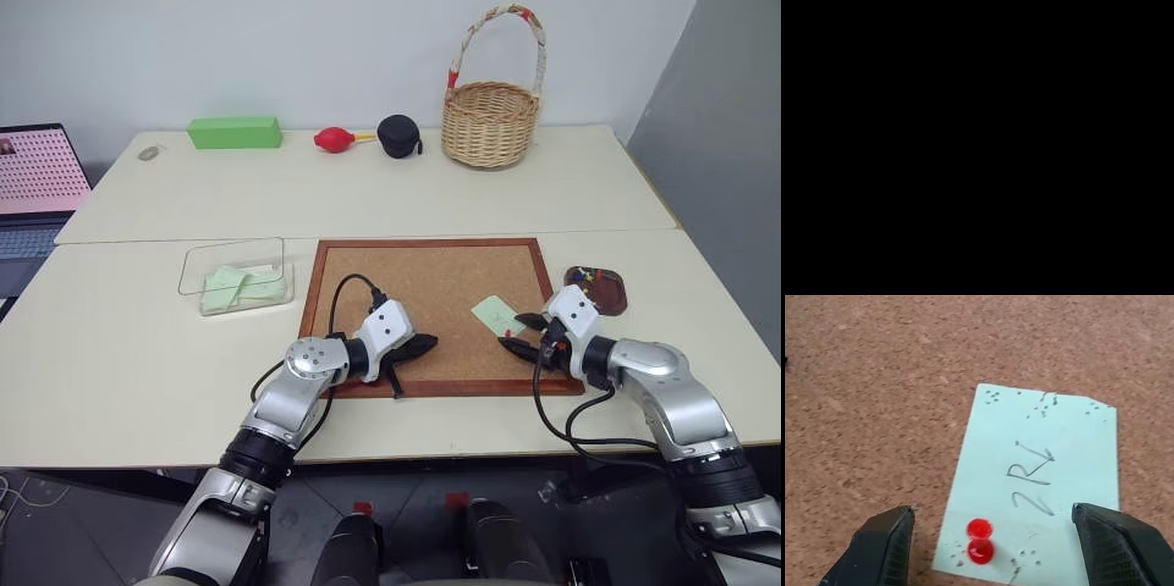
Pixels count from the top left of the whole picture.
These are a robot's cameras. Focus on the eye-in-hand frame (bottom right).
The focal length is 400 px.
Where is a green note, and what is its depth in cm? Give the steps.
Location: (1042, 486)
Edge pixels: (955, 471), (1119, 509)
Apparent size = √((1119 - 955)² + (509 - 471)²) = 168 px
Actual size ≈ 5.1 cm
Distance = focal length × actual size / apparent size = 400 × 5.1 / 168 = 12.1 cm
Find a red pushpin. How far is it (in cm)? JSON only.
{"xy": [980, 552], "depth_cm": 11.0}
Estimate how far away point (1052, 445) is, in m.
0.13
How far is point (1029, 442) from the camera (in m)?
0.14
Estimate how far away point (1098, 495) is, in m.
0.12
